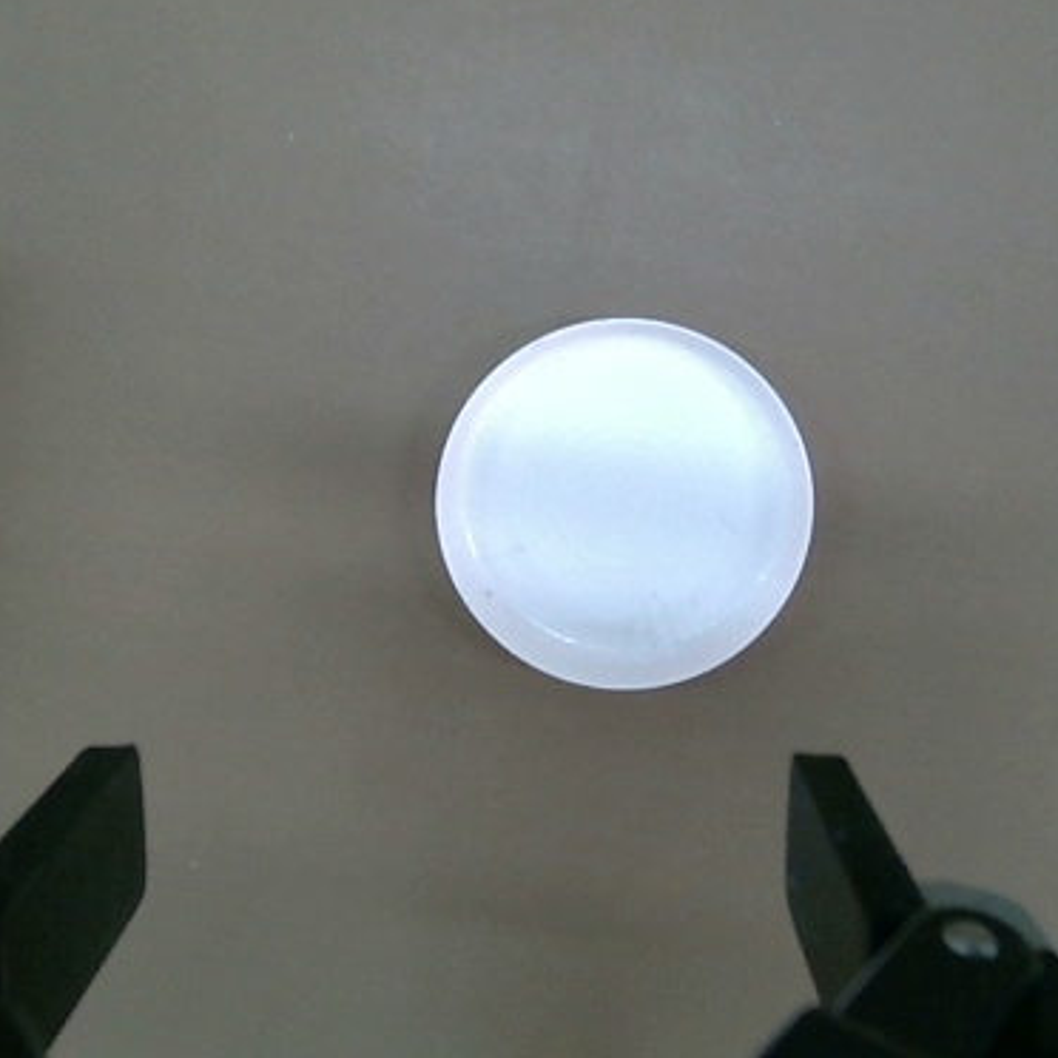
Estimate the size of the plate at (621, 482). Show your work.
Physical span ≈ 18.4 cm
Edges: (436, 503), (811, 503)
Apparent span = 811 - 436 = 375 px
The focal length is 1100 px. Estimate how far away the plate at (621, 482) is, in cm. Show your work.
Depth = focal length * physical span / apparent span = 1100 * 18.4 / 375 = 54.0 cm
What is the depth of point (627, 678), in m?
0.55
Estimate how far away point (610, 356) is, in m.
0.54
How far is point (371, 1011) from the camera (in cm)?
58.7
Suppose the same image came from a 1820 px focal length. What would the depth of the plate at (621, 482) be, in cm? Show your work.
Depth = focal length * physical span / apparent span = 1820 * 18.4 / 375 = 89.3 cm
